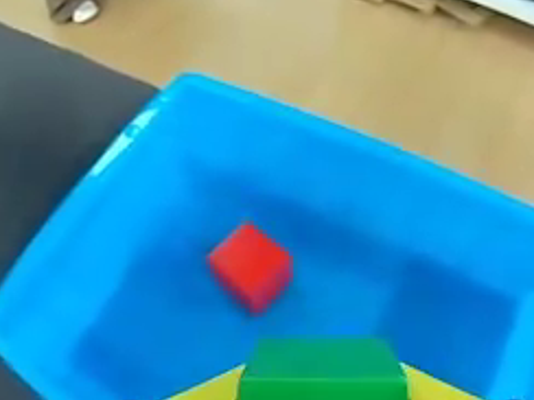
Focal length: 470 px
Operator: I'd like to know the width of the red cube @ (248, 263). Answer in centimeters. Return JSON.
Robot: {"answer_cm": 3.7}
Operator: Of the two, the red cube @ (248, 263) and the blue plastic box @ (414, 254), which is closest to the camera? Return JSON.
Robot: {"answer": "red cube"}
